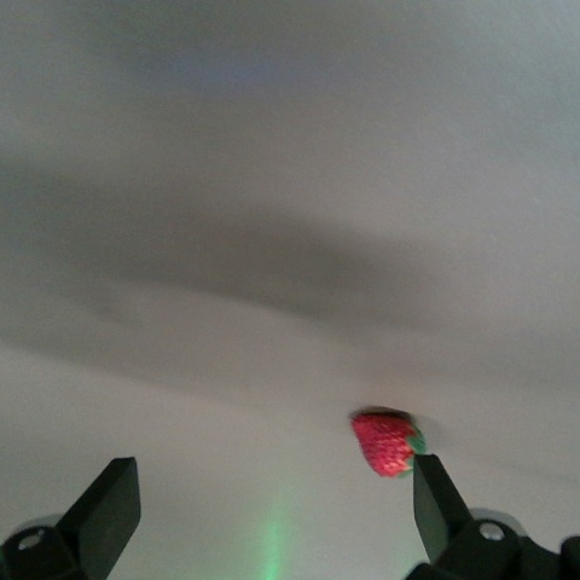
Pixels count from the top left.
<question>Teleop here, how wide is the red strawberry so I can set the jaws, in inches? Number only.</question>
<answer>1.2</answer>
